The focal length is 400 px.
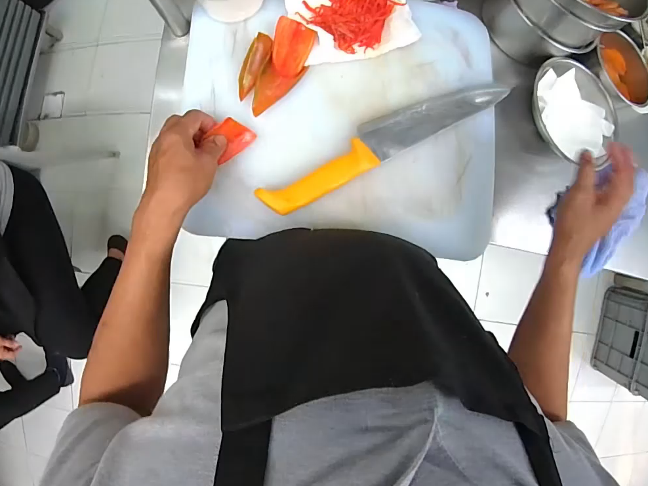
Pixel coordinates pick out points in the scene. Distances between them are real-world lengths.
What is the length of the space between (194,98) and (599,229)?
47.4cm

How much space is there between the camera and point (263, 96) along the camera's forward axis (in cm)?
45.2

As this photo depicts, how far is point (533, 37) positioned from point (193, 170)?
493mm

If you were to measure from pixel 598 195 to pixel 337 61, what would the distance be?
1.081 feet

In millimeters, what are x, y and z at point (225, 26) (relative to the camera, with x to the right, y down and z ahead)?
(-111, -279, 448)

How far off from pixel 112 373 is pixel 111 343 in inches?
1.15

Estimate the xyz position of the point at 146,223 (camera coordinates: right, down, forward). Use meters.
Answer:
(-0.168, -0.021, 0.359)

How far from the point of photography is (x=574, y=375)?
1.436 meters

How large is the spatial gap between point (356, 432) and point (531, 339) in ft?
0.986

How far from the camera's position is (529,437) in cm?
19.1

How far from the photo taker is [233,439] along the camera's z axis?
17.3 centimetres

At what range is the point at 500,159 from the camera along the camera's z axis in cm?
51.5

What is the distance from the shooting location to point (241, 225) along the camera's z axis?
47.0 cm

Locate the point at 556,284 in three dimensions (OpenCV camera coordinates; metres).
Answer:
(0.248, 0.034, 0.372)

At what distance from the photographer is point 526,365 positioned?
39.1 cm

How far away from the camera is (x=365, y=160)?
45.0cm

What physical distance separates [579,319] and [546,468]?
1.574m

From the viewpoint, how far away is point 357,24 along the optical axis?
447 mm
